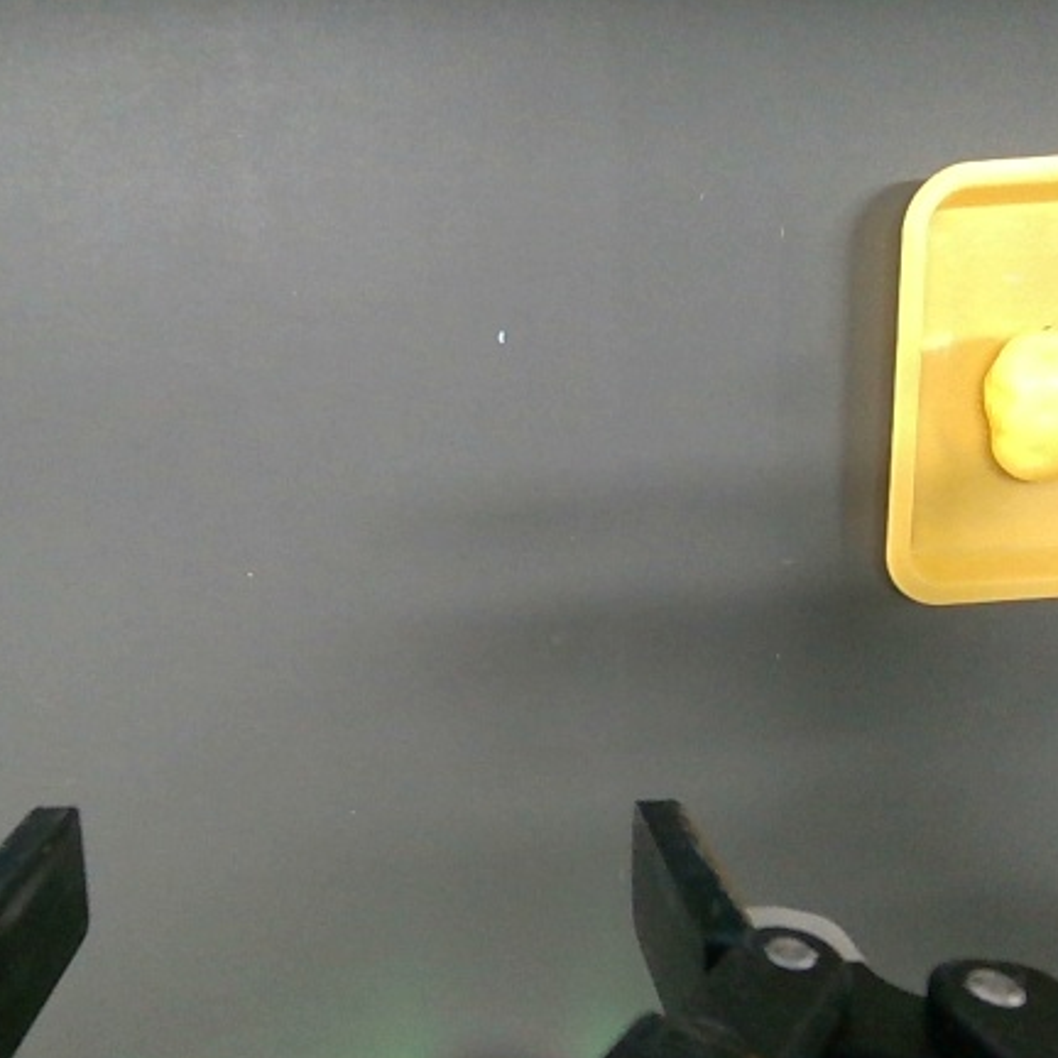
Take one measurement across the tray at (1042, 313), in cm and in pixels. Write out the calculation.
Actual span ~ 26.8 cm
Opposite edges: (1042, 157), (1042, 596)
Span in the image = 596 - 157 = 439 px
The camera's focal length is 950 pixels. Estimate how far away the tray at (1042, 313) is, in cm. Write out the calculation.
Distance from the camera = focal length * actual span / span in the image = 950 * 26.8 / 439 = 58.0 cm
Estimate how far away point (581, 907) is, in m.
0.678
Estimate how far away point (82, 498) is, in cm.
60.4
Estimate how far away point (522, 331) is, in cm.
57.9
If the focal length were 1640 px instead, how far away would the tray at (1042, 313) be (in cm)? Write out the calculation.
Distance from the camera = focal length * actual span / span in the image = 1640 * 26.8 / 439 = 100.1 cm
